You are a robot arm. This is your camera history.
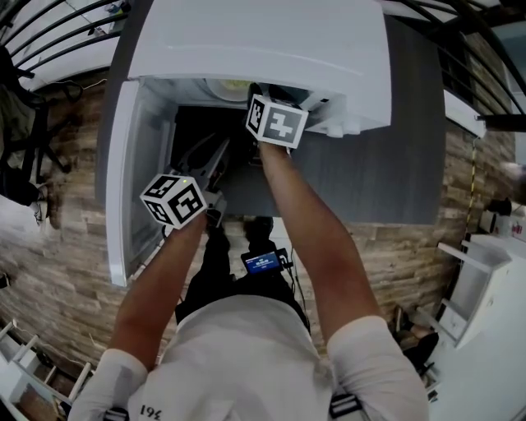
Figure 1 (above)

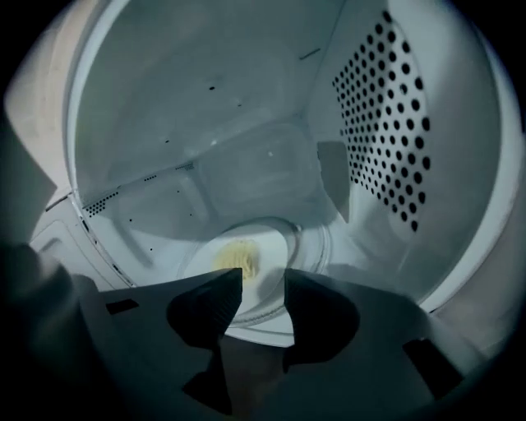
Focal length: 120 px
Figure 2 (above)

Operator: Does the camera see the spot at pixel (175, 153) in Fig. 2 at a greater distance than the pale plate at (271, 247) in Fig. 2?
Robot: yes
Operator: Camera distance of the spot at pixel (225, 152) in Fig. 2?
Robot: 253 millimeters
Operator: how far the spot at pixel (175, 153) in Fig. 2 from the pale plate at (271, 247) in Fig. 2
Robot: 236 millimeters
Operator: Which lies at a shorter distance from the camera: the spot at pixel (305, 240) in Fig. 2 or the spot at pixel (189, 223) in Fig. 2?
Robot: the spot at pixel (305, 240) in Fig. 2
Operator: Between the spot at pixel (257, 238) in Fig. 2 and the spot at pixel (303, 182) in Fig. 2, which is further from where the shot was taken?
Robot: the spot at pixel (303, 182) in Fig. 2
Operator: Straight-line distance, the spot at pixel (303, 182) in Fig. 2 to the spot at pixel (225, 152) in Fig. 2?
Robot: 180 millimeters
